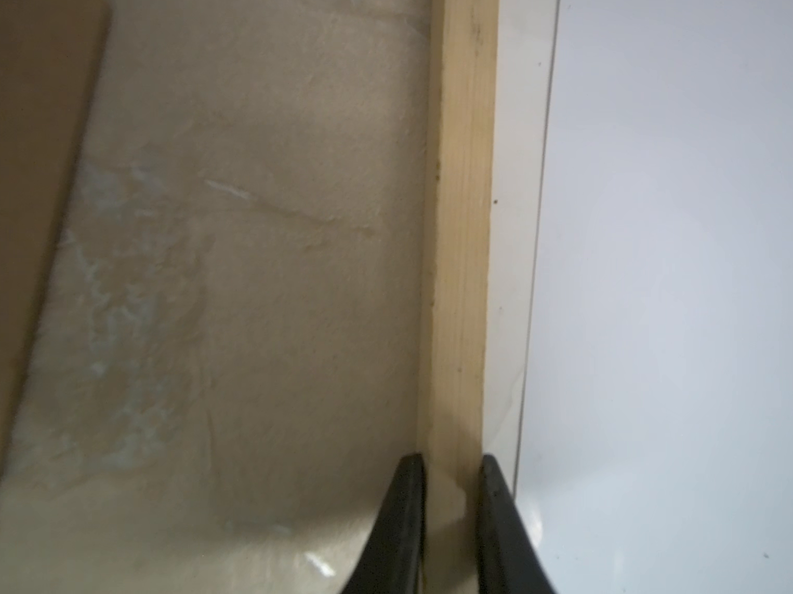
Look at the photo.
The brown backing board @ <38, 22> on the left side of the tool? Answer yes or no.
yes

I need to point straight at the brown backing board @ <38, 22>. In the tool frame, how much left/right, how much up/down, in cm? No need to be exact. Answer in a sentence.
The sideways and vertical offset from the gripper's axis to the brown backing board @ <38, 22> is 9 centimeters left and 10 centimeters up.

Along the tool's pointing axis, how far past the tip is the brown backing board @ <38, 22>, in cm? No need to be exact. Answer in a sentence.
Measured along the approach axis, the fingertips are short of the brown backing board @ <38, 22> by 4 centimeters.

